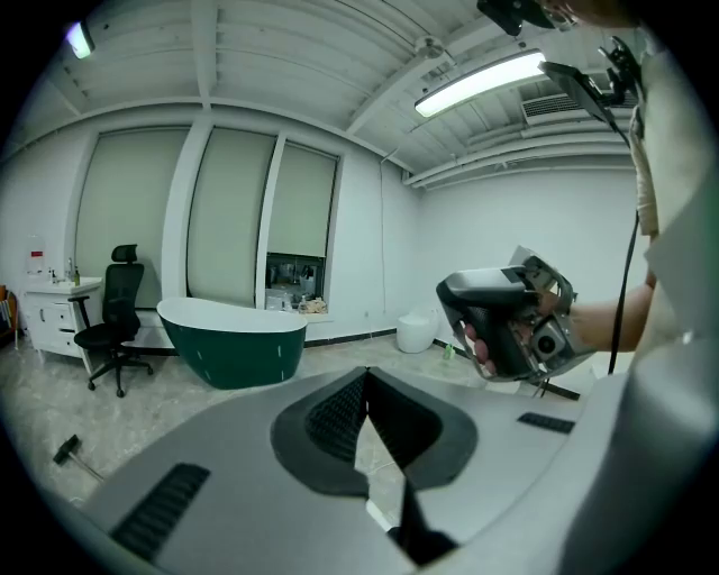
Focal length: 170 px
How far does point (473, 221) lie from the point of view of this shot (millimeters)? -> Roughly 2009mm from the viewpoint.
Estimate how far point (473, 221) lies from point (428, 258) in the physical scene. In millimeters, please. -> Roughly 876mm.
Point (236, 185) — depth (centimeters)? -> Depth: 145.6cm.
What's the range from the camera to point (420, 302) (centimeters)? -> Maybe 268.8cm.
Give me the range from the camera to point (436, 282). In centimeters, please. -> 248.0cm.
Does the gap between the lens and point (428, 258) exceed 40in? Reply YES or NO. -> YES
